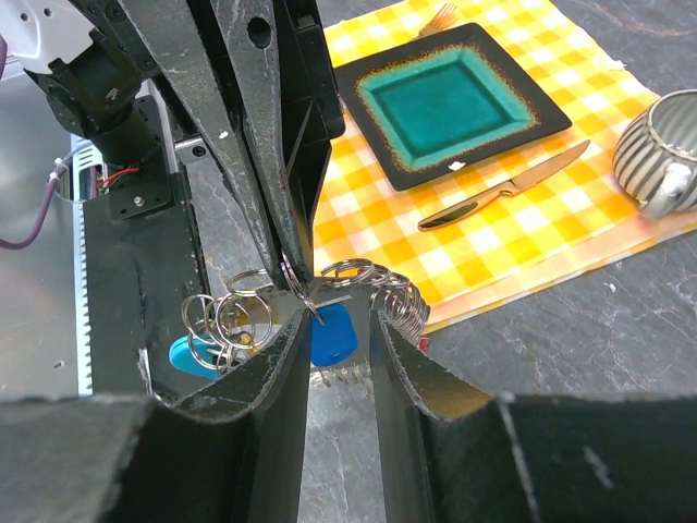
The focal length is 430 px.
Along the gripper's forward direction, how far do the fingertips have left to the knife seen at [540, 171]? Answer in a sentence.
Only counting the approach direction, the knife seen at [540, 171] is forward of the fingertip plane by 0.276 meters.

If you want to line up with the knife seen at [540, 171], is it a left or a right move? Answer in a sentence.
To line up with the knife seen at [540, 171], the gripper must shift right.

